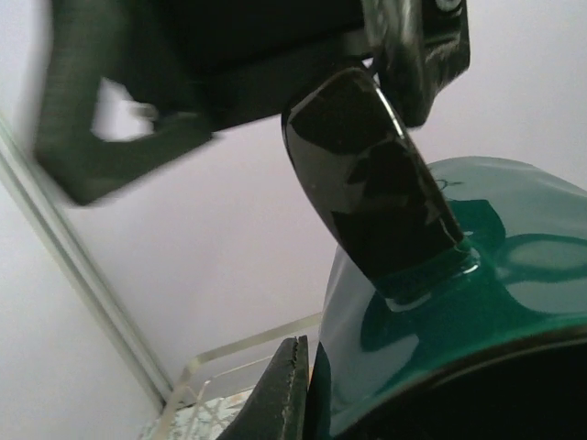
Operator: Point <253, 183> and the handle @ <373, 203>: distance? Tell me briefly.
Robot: Just about 483 mm.
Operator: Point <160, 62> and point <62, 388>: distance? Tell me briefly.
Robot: Just about 494 mm.
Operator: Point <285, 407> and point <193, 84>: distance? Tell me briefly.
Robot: Just about 108 mm.
